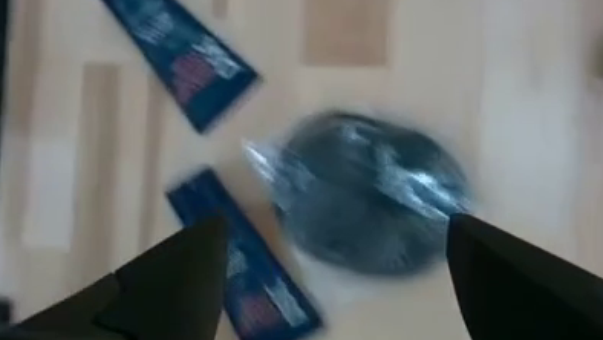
the spot at pixel (88, 294) observed depth:
69 mm
lens-to-spot at pixel (531, 281) distance:
75 mm
the spot at pixel (181, 305)-to-spot at pixel (338, 101) depth gap:
188 mm
the spot at pixel (309, 336) camera depth:
264 mm
camera-to-spot at pixel (247, 62) distance:
274 mm
depth to the spot at pixel (109, 236):
290 mm
